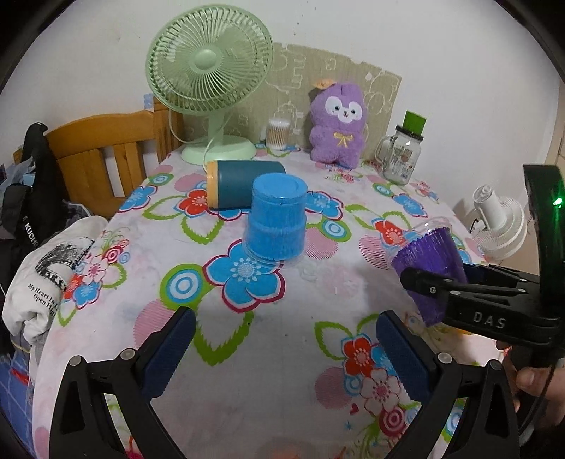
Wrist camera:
Exceeds 2.6cm in width: the blue cup @ (275, 234)? Return a boolean.
Answer:
True
Length of the blue cup @ (275, 234) (longest side)? Answer in centimetres. No need to be exact.
Answer:
Around 9cm.
Which is the more distant of the purple cup @ (434, 252) and the green fan?
Answer:
The green fan.
